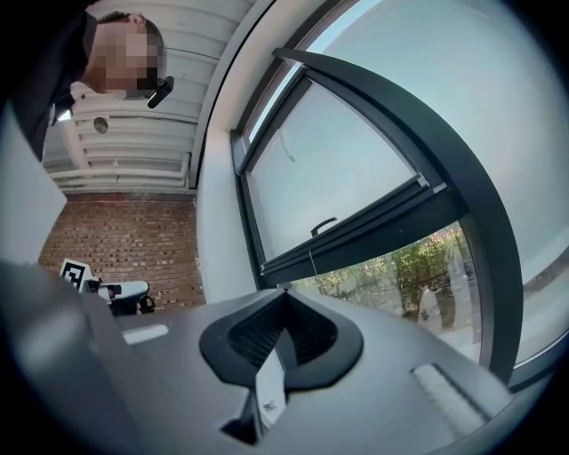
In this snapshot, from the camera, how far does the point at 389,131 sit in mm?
243

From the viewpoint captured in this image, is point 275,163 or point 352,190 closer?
point 352,190

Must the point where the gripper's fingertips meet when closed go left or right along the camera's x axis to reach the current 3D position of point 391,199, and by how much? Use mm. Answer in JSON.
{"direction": "right", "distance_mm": 248}

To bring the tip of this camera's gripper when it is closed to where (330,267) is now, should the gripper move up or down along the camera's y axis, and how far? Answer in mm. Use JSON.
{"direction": "down", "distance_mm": 86}

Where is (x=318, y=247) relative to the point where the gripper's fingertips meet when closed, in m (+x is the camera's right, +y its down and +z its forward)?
(0.108, 0.026, 0.320)

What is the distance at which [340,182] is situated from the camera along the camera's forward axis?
44.7 centimetres

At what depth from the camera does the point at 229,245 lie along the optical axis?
749mm

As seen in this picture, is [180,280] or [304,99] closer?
[304,99]

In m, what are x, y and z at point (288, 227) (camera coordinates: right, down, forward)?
(0.004, 0.024, 0.667)

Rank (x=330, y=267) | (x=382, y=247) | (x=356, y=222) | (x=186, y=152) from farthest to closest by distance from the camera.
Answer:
(x=186, y=152), (x=330, y=267), (x=356, y=222), (x=382, y=247)

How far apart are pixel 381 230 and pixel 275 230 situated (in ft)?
1.849

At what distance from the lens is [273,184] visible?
2.523 feet

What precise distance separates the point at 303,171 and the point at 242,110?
45.49 inches

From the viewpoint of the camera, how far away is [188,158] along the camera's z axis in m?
1.532

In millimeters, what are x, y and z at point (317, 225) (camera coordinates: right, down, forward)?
(113, 8, 495)

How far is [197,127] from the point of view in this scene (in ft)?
3.694

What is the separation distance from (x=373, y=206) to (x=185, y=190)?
2261 mm

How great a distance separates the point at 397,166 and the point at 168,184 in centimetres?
220.4

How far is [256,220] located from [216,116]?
1.182 metres

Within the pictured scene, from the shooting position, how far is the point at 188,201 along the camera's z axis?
172.3 centimetres

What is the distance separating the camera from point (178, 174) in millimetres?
1377

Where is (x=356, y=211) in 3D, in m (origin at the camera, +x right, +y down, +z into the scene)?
(0.220, -0.039, 0.405)

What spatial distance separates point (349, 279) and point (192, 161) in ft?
6.859

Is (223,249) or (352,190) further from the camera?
(223,249)

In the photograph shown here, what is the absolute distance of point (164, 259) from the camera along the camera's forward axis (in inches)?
48.69

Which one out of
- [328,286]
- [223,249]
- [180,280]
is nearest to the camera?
[328,286]

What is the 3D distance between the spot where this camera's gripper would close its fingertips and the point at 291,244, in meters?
0.551
